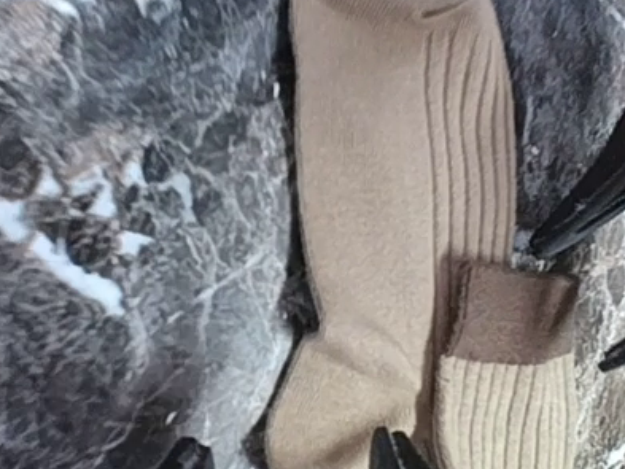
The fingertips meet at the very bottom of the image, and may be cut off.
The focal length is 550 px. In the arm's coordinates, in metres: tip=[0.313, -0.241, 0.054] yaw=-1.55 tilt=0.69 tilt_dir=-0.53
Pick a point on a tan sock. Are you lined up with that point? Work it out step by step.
Tan sock: pixel (406, 99)
Where the gripper would land, going straight down: (235, 410)
Error right in the image ~ 0.048 m
Error up in the image ~ 0.080 m
Image right, in the arm's axes = (cos(yaw), sin(yaw)) = (cos(-1.55), sin(-1.55)) = (0.021, -1.000)
Image up, in the arm's axes = (-sin(yaw), cos(yaw)) = (1.000, 0.021)
Move = error right * image right + error up * image up = 0.048 * (0.021, -1.000) + 0.080 * (1.000, 0.021) = (0.081, -0.046) m
Target = tip + move = (0.313, -0.241) + (0.081, -0.046) = (0.394, -0.287) m
Distance to move = sqrt(0.081**2 + (-0.046)**2) = 0.093 m
Lined up (within 0.02 m)? 0.093 >= 0.02, so no
